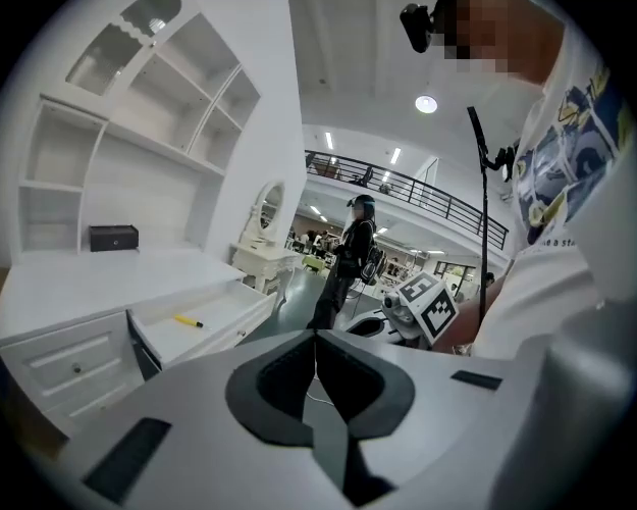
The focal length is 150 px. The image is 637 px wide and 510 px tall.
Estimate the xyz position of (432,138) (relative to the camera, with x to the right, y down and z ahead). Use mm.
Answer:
(2895, -2947, 2813)

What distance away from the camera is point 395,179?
3.777 m

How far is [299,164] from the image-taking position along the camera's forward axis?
1.990m

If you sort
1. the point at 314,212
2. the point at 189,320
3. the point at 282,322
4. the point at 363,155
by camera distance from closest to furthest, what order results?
the point at 189,320
the point at 282,322
the point at 363,155
the point at 314,212

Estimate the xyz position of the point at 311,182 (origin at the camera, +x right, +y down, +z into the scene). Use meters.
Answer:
(-0.187, -1.965, 3.906)

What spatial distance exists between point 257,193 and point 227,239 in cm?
54.2

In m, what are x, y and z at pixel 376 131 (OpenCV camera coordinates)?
(1.625, -3.438, 3.453)

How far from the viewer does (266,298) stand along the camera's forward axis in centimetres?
65.5

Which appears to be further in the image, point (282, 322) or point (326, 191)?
point (326, 191)

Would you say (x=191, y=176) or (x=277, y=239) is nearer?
(x=191, y=176)

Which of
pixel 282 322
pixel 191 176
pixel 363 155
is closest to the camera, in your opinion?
pixel 191 176

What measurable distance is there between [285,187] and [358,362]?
211.1 centimetres

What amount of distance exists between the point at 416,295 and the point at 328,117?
202.63 inches

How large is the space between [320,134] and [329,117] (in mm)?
778

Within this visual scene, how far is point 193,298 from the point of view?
0.549 metres

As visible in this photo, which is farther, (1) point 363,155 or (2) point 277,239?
(1) point 363,155

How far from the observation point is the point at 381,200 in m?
3.541

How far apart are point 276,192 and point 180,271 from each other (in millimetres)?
1481

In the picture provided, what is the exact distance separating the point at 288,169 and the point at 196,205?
131.0 cm

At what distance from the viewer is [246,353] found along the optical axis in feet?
0.223

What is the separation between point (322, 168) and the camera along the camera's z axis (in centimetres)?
396.6

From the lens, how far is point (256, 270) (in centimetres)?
132.4

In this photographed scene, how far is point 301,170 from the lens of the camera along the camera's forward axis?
2116 mm
